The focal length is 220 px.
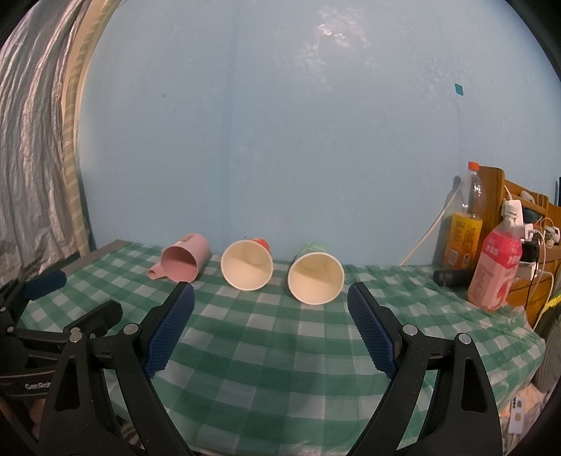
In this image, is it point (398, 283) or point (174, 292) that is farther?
point (398, 283)

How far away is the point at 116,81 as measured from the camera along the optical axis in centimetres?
39.4

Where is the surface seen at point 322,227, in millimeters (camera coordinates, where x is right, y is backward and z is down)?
(106, -446, -2)

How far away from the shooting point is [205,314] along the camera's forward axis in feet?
0.918

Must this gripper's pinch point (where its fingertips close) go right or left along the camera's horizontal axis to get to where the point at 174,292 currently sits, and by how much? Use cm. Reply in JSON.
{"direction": "left", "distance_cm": 4.8}

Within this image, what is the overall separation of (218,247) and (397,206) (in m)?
0.412

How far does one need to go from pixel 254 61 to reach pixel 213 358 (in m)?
0.529

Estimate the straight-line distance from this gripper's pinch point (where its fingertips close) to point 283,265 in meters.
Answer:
0.327

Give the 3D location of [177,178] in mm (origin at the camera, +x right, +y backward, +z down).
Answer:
(-217, -455, -113)

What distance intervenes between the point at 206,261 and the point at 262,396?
0.291 metres

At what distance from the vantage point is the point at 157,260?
430mm

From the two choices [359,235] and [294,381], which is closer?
[294,381]

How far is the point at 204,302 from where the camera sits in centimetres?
31.0

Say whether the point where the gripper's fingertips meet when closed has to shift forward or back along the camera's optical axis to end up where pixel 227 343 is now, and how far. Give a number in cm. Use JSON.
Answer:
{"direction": "forward", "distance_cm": 10.2}

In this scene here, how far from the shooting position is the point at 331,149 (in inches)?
15.83

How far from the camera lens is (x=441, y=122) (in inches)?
13.47

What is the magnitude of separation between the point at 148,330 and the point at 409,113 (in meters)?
0.533

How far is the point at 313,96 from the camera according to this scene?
375mm

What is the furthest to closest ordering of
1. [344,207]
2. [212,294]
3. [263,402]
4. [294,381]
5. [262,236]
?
[262,236] → [344,207] → [212,294] → [294,381] → [263,402]

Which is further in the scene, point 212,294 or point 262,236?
point 262,236

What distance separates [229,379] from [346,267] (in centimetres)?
34.5

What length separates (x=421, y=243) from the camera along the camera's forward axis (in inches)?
16.70

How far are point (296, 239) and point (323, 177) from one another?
5.60 inches

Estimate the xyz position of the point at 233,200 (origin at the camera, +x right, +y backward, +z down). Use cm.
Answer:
(-8.2, -45.3, -5.9)

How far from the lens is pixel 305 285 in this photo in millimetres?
356

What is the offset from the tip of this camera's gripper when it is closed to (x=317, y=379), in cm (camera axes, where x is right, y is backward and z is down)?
(4.6, -5.3, 12.1)

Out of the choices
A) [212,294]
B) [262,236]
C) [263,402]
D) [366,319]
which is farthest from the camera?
[262,236]
